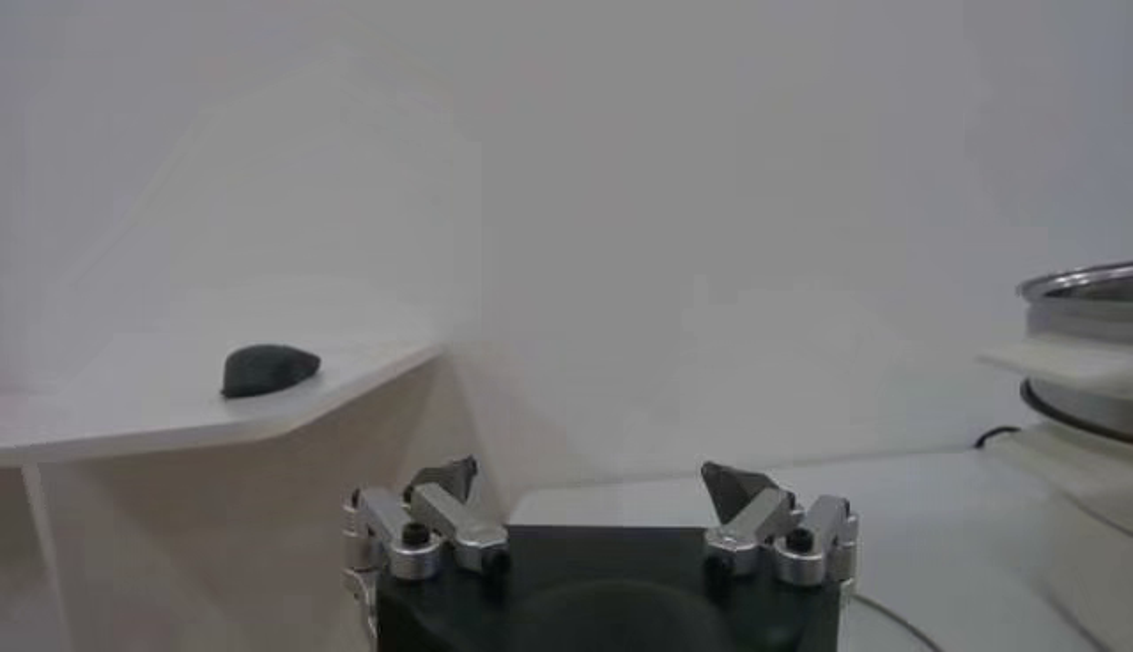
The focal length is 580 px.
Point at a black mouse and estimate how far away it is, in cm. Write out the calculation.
Pixel: (266, 367)
Edge pixels: (226, 374), (319, 361)
Span in pixels = √((319 − 226)² + (374 − 361)²) = 94 px
Physical span ≈ 8.3 cm
Depth = focal length × physical span ÷ span in pixels = 580 × 8.3 ÷ 94 = 51.2 cm
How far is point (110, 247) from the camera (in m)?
0.75
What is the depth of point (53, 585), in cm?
83.9
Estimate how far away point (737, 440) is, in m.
0.71
